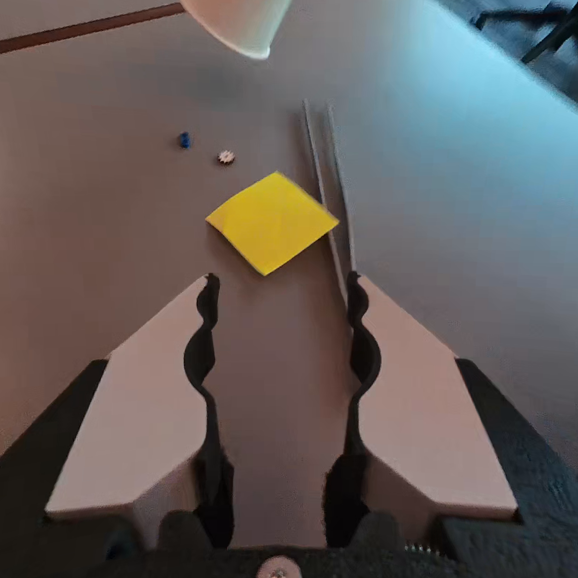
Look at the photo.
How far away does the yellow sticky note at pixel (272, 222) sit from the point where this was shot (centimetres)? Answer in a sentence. The yellow sticky note at pixel (272, 222) sits 32.0cm from the camera.
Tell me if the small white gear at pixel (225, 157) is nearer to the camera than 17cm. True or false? false
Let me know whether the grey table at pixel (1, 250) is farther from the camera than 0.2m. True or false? true
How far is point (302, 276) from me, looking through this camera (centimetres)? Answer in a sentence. Point (302, 276) lies at roughly 30.6cm from the camera.
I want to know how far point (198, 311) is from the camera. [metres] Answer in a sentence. Point (198, 311) is at a depth of 0.108m.
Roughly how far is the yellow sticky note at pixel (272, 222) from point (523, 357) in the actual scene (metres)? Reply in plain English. Straight-line distance, the yellow sticky note at pixel (272, 222) to point (523, 357): 0.220m.
